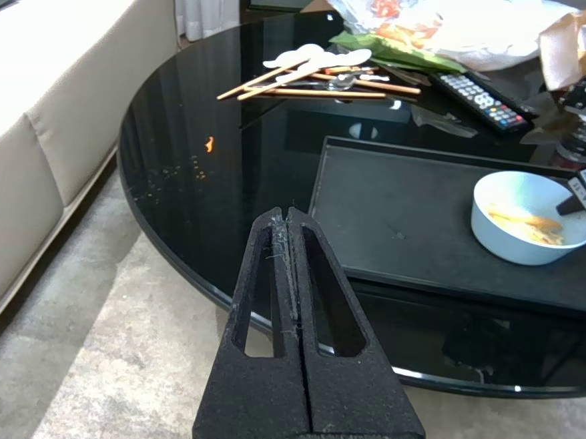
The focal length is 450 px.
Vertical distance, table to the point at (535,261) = 1.5 centimetres
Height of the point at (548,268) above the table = 0.0 centimetres
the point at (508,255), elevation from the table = 1.7 centimetres
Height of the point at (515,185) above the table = 4.0 centimetres
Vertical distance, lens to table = 37.9 centimetres
